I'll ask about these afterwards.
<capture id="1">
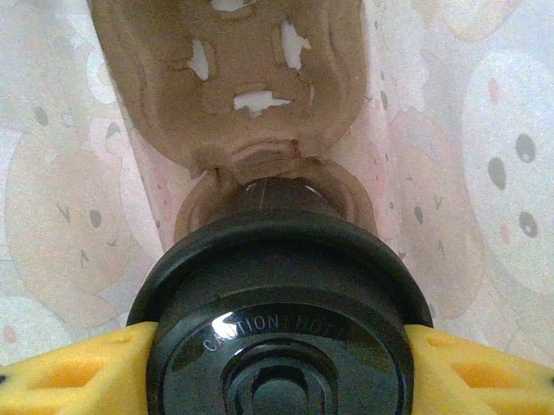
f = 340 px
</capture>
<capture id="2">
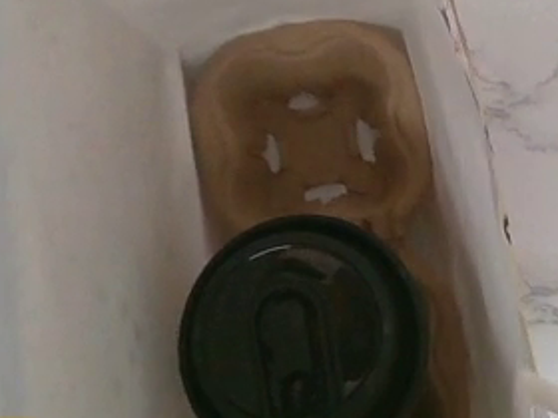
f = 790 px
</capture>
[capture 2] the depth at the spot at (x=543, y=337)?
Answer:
Estimated at 390 mm.
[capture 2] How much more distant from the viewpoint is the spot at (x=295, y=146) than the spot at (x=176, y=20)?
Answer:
79 mm.
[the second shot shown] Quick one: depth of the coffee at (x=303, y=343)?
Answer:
Roughly 261 mm from the viewpoint.
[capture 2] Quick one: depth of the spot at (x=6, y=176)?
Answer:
That's 200 mm.
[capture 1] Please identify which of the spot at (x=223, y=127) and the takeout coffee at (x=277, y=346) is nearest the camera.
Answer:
The takeout coffee at (x=277, y=346) is closest.
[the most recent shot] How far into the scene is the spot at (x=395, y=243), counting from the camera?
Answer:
Somewhere near 367 mm.
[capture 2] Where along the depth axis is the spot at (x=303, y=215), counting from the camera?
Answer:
The spot at (x=303, y=215) sits about 286 mm away.
